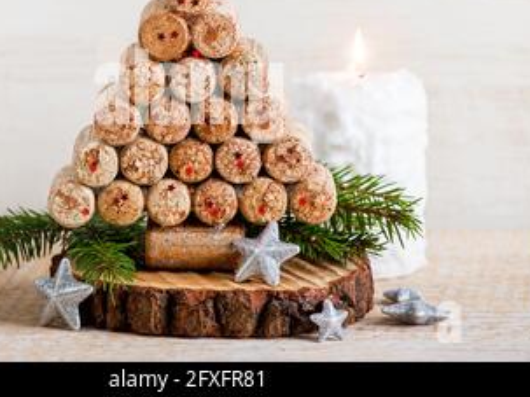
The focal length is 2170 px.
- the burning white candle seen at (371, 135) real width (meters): 0.063
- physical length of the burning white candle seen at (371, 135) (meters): 0.129
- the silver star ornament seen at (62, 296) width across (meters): 0.032
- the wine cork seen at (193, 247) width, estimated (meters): 0.022
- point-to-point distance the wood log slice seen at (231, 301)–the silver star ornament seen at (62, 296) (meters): 0.082
